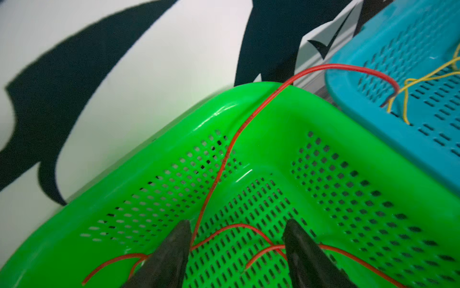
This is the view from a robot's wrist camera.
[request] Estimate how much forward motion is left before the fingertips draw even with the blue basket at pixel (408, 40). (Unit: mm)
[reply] 108
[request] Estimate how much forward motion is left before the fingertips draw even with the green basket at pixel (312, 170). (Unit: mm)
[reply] 48
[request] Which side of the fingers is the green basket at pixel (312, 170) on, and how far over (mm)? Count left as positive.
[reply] -66
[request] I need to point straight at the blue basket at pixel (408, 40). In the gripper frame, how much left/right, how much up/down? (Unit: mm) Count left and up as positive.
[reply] [-160, 97]
